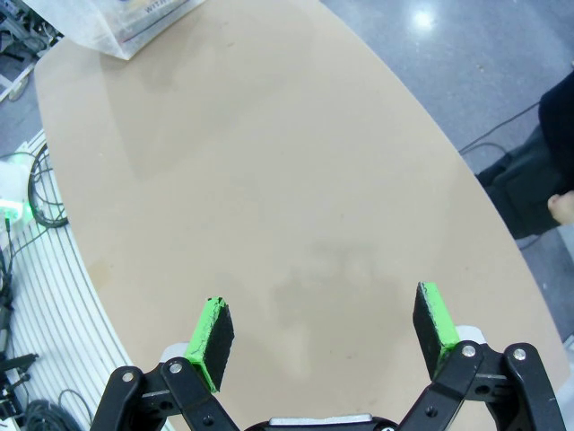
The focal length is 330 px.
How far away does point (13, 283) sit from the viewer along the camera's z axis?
0.519 metres

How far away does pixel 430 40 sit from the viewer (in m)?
1.099

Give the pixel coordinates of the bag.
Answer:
(135, 21)

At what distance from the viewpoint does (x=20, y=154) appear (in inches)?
21.69

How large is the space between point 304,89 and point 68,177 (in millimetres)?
343

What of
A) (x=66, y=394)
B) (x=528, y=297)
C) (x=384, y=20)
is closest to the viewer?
(x=528, y=297)

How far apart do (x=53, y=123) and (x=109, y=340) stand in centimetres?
36.9

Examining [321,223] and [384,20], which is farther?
[384,20]

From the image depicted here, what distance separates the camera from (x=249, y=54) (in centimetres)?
38.6

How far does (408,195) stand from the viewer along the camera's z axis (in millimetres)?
332

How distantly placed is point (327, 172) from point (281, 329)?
0.173m

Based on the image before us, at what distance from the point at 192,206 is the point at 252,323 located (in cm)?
14.5

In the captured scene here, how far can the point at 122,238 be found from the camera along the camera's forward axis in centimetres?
36.7

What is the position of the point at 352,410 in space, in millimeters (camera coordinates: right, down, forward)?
(75, 194, 301)

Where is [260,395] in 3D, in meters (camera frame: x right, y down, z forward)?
(-0.022, 0.180, 0.316)

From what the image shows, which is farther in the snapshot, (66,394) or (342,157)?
(66,394)

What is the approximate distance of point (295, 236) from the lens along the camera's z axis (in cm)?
34.0

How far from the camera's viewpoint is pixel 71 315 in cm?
49.2
